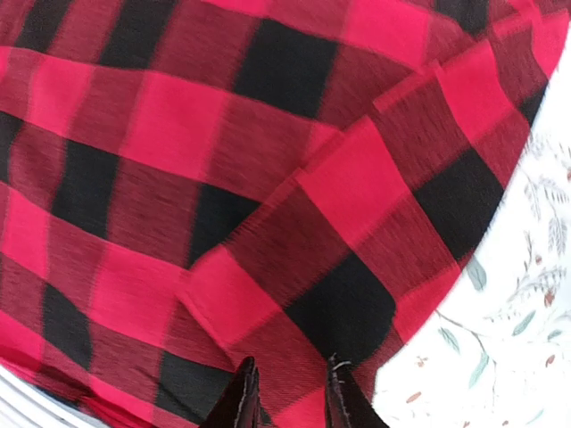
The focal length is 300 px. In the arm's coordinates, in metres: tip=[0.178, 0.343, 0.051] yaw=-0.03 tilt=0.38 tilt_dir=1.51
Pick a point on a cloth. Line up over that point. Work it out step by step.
Cloth: at (351, 133)
Spot straight below the gripper: (289, 330)
Gap right in the picture: about 0.028 m
Gap up in the picture: about 0.084 m
Picture right, in the arm's axes = (cos(yaw), sin(yaw)) = (cos(-0.03), sin(-0.03)) = (1.000, -0.030)
Picture up, in the arm's axes = (-sin(yaw), cos(yaw)) = (0.030, 1.000)
Move = gap right * picture right + gap up * picture up = 0.028 * (1.000, -0.030) + 0.084 * (0.030, 1.000) = (0.031, 0.083) m
Goal = tip + move = (0.178, 0.343) + (0.031, 0.083) = (0.209, 0.426) m
Length of the move = sqrt(0.031^2 + 0.083^2) = 0.089 m
Lined up before moving (within 0.02 m)? 0.089 >= 0.02, so no
